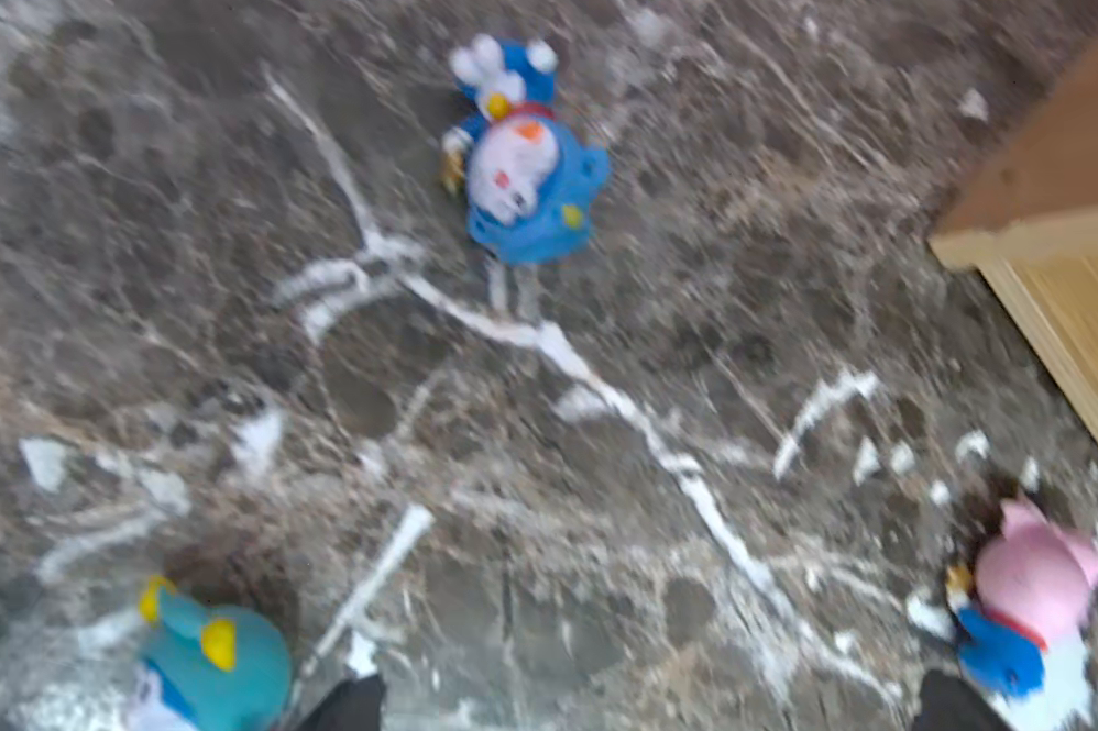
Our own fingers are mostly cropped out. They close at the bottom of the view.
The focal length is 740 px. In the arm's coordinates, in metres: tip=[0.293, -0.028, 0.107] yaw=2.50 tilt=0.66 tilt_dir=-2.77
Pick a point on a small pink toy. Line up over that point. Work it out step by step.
Small pink toy: pixel (1024, 605)
Spot straight below the gripper: (504, 545)
Error right in the picture ≈ 0.143 m
Error up in the picture ≈ -0.023 m
Picture right, in the arm's axes = (cos(yaw), sin(yaw)) = (cos(2.50), sin(2.50)) = (-0.801, 0.598)
Picture up, in the arm's axes = (-sin(yaw), cos(yaw)) = (-0.598, -0.801)
Move = error right × picture right + error up × picture up = 0.143 × (-0.801, 0.598) + (-0.023) × (-0.598, -0.801) = (-0.101, 0.104) m
Goal = tip + move = (0.293, -0.028) + (-0.101, 0.104) = (0.192, 0.076) m
Length of the move = √((-0.101)² + 0.104²) = 0.145 m
Lined up before the move (within 0.02 m)? 0.145 ≥ 0.02, so no
